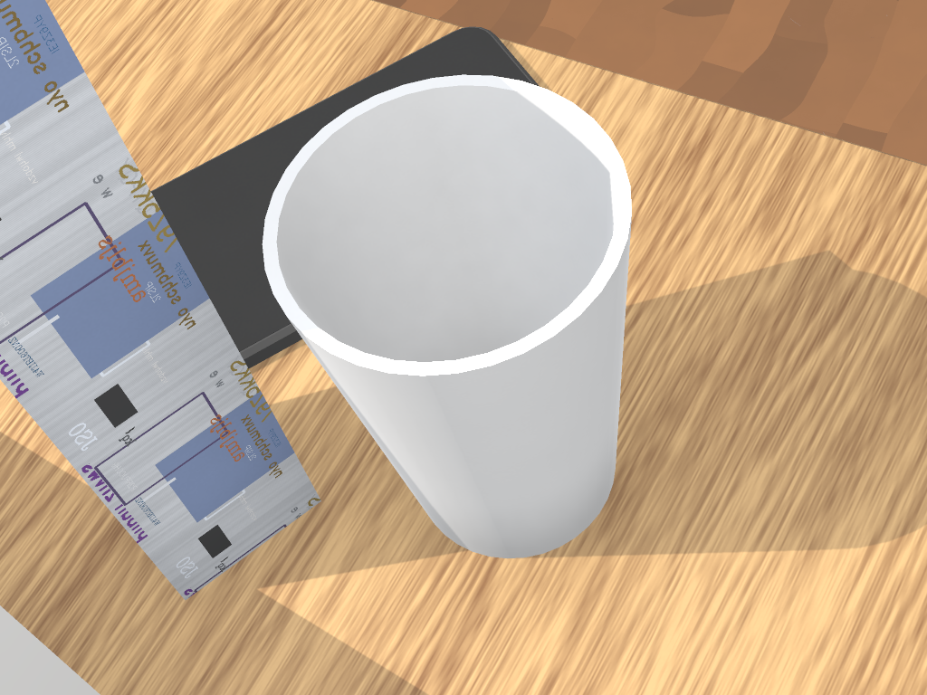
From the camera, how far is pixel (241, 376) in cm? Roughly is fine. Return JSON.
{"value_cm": 33}
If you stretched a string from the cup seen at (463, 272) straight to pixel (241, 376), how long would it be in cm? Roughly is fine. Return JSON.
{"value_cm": 6}
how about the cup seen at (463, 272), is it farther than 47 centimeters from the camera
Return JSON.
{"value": false}
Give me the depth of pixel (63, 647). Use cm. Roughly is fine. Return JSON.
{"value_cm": 38}
